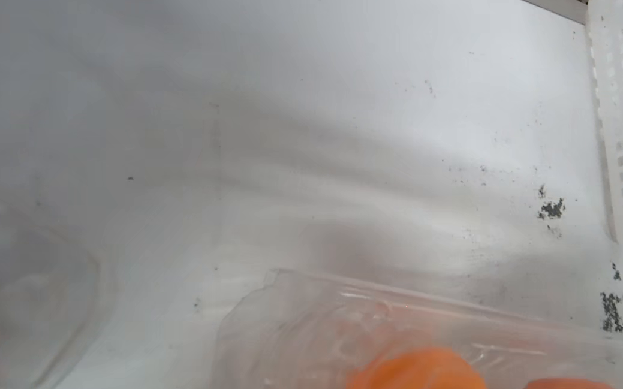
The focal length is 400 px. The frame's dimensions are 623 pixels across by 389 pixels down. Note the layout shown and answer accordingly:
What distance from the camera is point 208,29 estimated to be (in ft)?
0.597

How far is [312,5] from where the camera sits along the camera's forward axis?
7.92 inches

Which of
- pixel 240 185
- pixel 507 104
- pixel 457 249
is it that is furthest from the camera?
pixel 507 104

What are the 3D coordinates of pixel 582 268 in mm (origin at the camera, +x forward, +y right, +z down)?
(238, 183, 47)

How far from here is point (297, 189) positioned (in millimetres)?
183

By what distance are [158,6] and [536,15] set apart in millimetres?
237

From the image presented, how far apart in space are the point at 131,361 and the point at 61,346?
0.020 m

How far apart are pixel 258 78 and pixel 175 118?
0.122 feet

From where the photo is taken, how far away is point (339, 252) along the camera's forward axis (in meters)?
0.184

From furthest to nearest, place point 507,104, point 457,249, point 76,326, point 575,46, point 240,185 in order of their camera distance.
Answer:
point 575,46 > point 507,104 > point 457,249 > point 240,185 > point 76,326

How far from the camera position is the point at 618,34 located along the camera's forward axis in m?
0.246

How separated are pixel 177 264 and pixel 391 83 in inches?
5.02

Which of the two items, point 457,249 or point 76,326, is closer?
point 76,326

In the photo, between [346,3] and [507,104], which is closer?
[346,3]

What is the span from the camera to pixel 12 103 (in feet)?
0.514

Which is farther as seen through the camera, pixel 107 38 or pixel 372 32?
pixel 372 32

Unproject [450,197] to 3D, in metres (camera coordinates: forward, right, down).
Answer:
(0.210, 0.076, 0.001)

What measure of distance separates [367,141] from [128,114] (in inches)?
3.79

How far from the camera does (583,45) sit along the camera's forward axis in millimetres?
279

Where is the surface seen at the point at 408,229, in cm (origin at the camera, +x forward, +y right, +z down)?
(19.8, 5.0, 1.6)

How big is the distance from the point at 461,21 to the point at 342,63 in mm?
91

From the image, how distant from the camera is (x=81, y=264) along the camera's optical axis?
6.06 inches

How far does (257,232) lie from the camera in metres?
0.174
